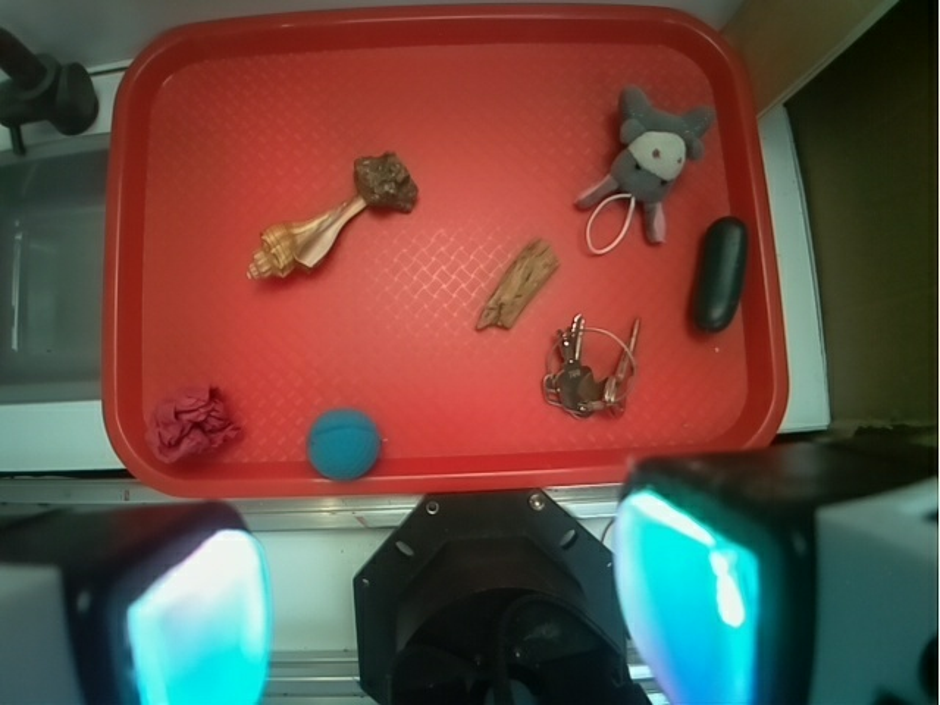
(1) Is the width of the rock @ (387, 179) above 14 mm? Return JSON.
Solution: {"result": true}
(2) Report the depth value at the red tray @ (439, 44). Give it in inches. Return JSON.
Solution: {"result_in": 12.0}
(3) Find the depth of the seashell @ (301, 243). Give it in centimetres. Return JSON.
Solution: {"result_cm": 27.8}
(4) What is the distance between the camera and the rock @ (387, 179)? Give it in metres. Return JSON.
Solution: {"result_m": 0.277}
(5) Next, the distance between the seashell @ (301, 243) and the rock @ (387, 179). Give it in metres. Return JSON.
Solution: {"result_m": 0.061}
